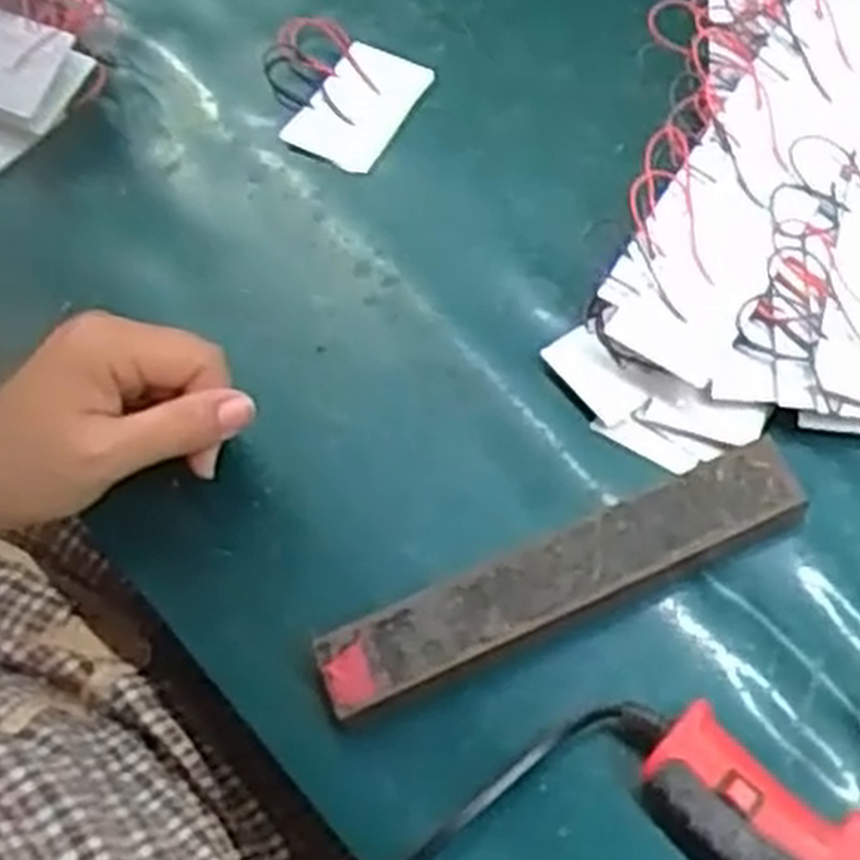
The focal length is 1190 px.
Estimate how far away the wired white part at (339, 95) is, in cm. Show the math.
Edges: (263, 58), (401, 127)
Real span ≈ 7.7 cm
Span in pixels = √((401 − 263)² + (127 − 58)²) = 154 px
Distance = focal length × real span / span in pixels = 1190 × 7.7 / 154 = 59.5 cm
